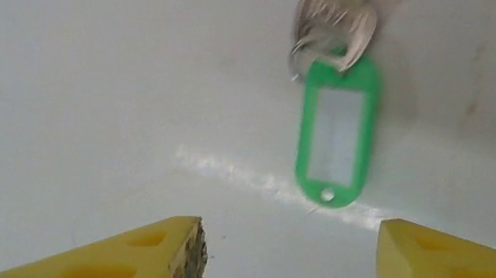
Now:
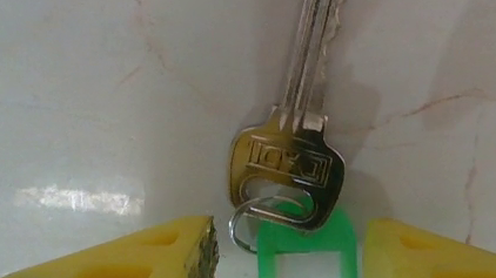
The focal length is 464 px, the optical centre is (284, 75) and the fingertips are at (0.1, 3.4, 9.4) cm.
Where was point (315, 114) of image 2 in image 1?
out of view
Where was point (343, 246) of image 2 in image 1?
[367, 89]
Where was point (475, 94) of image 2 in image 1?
out of view
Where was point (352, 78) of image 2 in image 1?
out of view
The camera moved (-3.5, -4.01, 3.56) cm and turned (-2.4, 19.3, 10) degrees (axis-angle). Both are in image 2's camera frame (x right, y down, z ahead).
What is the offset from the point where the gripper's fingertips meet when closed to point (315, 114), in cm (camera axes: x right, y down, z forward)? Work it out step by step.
Same point in image 1: out of view, so can't triangulate
Depth ≈ 9.7 cm
Right of the camera = (x − centre x) × depth / focal length = (315 − 284) × 9.7 / 464 = 0.6 cm
Down from the camera = (y − centre y) × depth / focal length = (114 − 75) × 9.7 / 464 = 0.8 cm
From the fingertips = (right, down, depth) − fingertips = (0.6, 0.8, 9.7) − (0.1, 3.4, 9.4) = (0.5, -2.6, 0.3) cm
Between the fingers? no
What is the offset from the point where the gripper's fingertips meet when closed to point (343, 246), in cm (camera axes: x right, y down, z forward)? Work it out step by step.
Same point in image 1: (367, 89)
Lens distortion: small
Corrected for the turn = (367, 89) rotated by (2.4, -19.3, -10) degrees = (209, 69)
Disparity in y = 69 − 246 = -177 px
Pixels from centre = 69 − 75 = -6 px
Depth = (focal length × move down − pixels from centre × move ahead) / disparity = (464 × (-4.01) − (-6) × 3.56) / (-177) = (-1860.64 − (-21.36)) / (-177) = -1839.28 / (-177) = 10.4 cm
Right of the camera = (x − centre x) × depth / focal length = (343 − 284) × 10.4 / 464 = 1.3 cm
Down from the camera = (y − centre y) × depth / focal length = (246 − 75) × 10.4 / 464 = 3.8 cm
From the fingertips = (right, down, depth) − fingertips = (1.3, 3.8, 10.4) − (0.1, 3.4, 9.4) = (1.2, 0.4, 1.0) cm
Between the fingers? maybe
